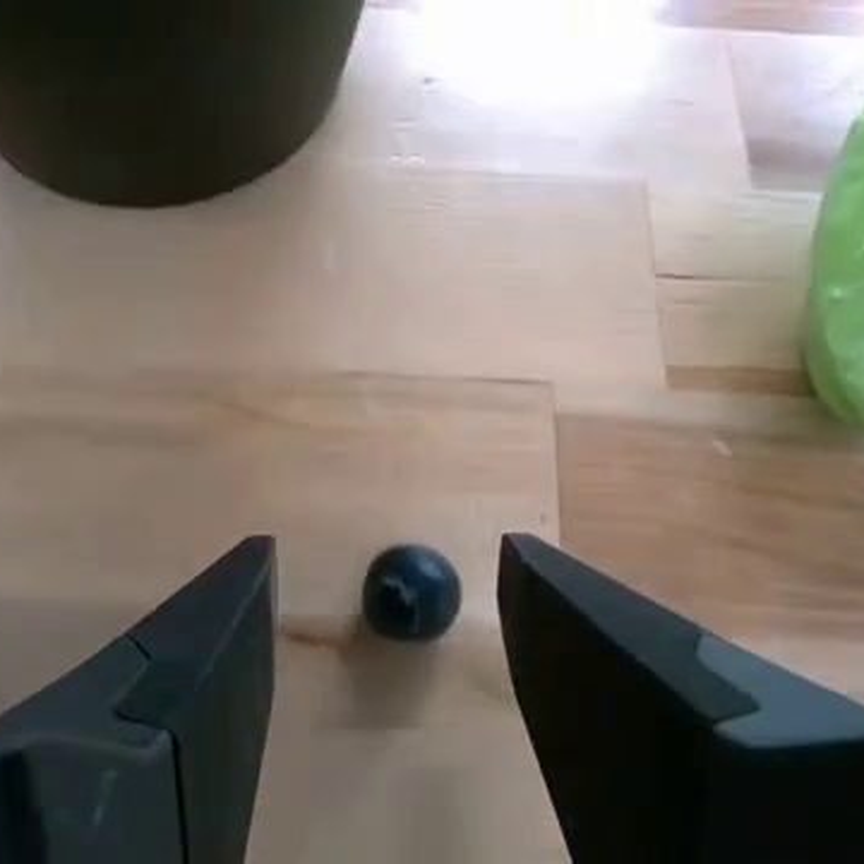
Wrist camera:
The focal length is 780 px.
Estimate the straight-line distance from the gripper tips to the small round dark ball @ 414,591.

0.011 m

